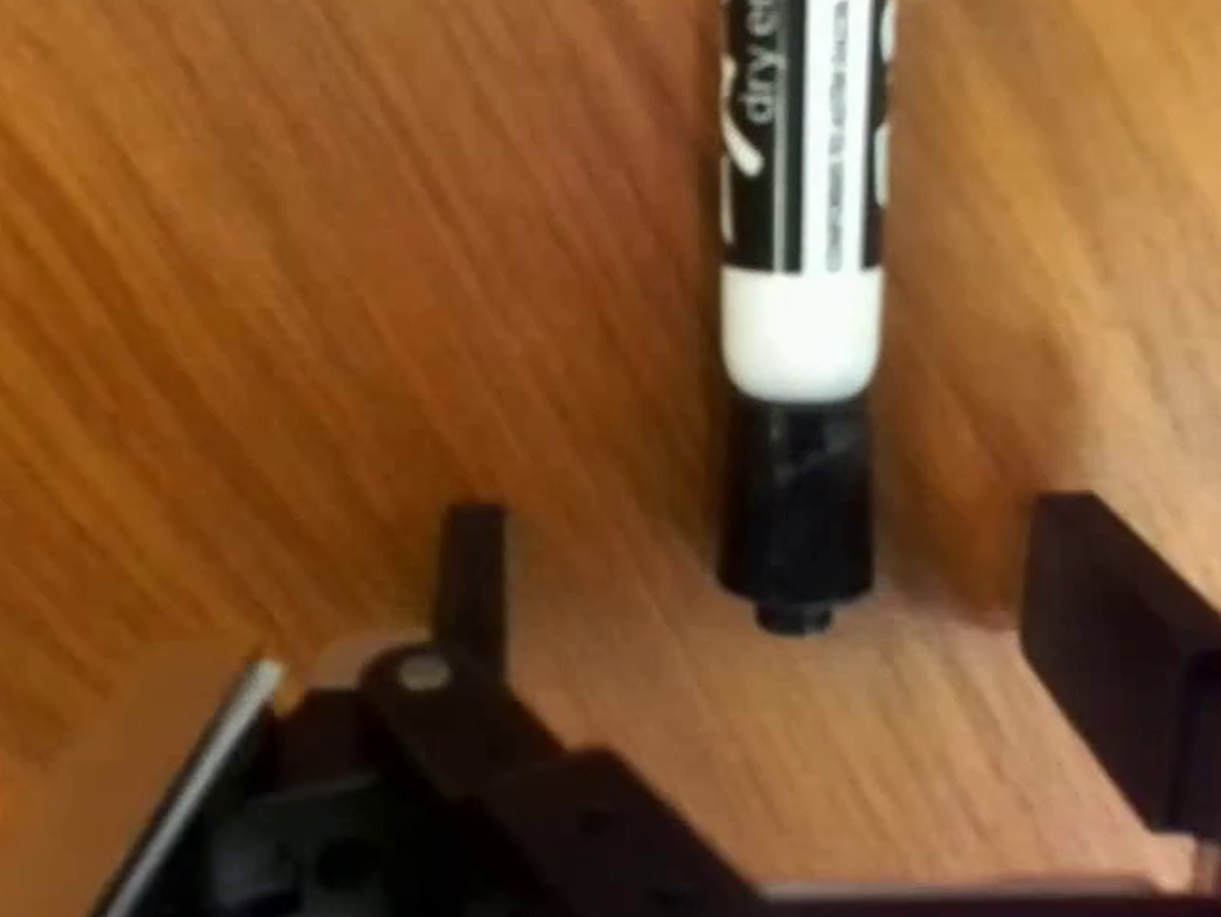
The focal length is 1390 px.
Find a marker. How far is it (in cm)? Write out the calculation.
Position in the image: (808, 167)
Opposite edges: (718, 183), (888, 184)
Apparent size = sqrt((888 - 718)^2 + (184 - 183)^2) = 170 px
Actual size: about 1.8 cm
Distance from the camera = focal length * actual size / apparent size = 1390 * 1.8 / 170 = 14.7 cm
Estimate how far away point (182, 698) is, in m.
0.116
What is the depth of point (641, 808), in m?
0.094
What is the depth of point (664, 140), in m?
0.159
